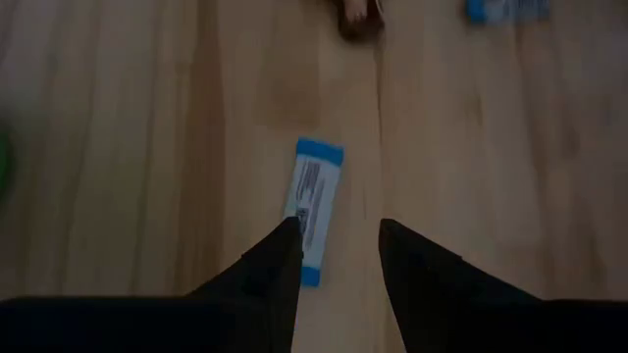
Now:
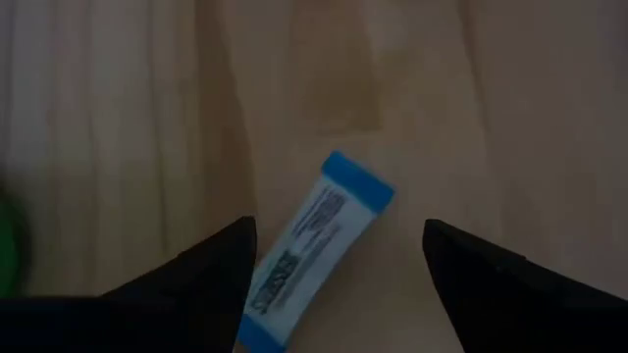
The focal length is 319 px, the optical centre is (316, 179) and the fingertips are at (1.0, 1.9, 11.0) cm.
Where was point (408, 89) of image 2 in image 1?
[339, 107]
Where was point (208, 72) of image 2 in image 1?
[203, 63]
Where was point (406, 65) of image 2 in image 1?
[340, 91]
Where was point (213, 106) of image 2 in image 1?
[203, 88]
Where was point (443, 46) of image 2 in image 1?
[363, 85]
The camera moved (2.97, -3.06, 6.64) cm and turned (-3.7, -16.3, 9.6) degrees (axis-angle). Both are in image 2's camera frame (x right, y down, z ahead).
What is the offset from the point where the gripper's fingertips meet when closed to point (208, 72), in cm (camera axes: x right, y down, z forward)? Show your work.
In image 1: (203, 63)
Lens distortion: small
With the camera's turn undone = (203, 63) rotated by (3.7, 16.3, -9.6) degrees = (278, 60)
Shift in x = 278 - 208 = 70 px
Pixels from centre = 278 - 316 = -38 px
Depth = (focal length * move right - pixels from centre * move ahead) / shift = (319 * 2.97 - (-38) * 6.64) / 70 = (947.43 - (-252.32)) / 70 = 1199.75 / 70 = 17.1 cm
Right of the camera = (x - centre x) * depth / focal length = (208 - 316) * 17.1 / 319 = -5.8 cm
Down from the camera = (y - centre y) * depth / focal length = (72 - 179) * 17.1 / 319 = -5.7 cm
Offset = (right, down, depth) - fingertips = (-5.8, -5.7, 17.1) - (1.0, 1.9, 11.0) = (-6.8, -7.6, 6.1) cm
Would closing now pinch that exact spot? no
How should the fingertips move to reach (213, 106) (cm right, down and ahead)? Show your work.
In image 1: (203, 88)
Lens distortion: small
With the camera's turn undone = (203, 88) rotated by (3.7, 16.3, -9.6) degrees = (282, 84)
Shift in x = 282 - 213 = 69 px
Pixels from centre = 282 - 316 = -34 px
Depth = (focal length * move right - pixels from centre * move ahead) / shift = (319 * 2.97 - (-34) * 6.64) / 69 = (947.43 - (-225.76)) / 69 = 1173.19 / 69 = 17.0 cm
Right of the camera = (x - centre x) * depth / focal length = (213 - 316) * 17.0 / 319 = -5.5 cm
Down from the camera = (y - centre y) * depth / focal length = (106 - 179) * 17.0 / 319 = -3.9 cm
Offset = (right, down, depth) - fingertips = (-5.5, -3.9, 17.0) - (1.0, 1.9, 11.0) = (-6.5, -5.8, 6.0) cm
Would closing now pinch that exact spot? no
